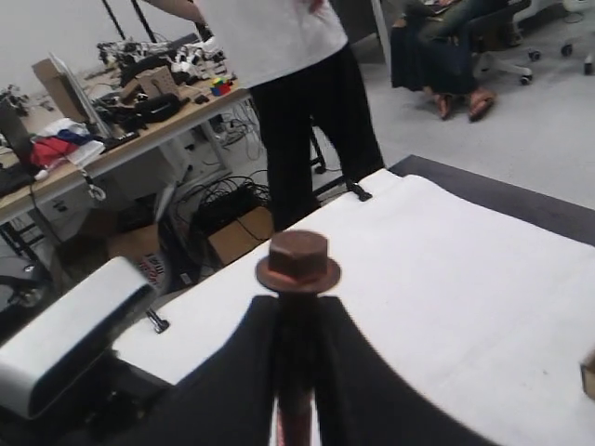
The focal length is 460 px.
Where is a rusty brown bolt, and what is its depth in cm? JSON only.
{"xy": [298, 265], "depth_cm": 10.5}
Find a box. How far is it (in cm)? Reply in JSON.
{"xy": [54, 81], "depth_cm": 185.0}
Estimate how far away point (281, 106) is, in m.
1.443
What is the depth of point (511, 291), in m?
0.533
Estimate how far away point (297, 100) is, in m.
1.444
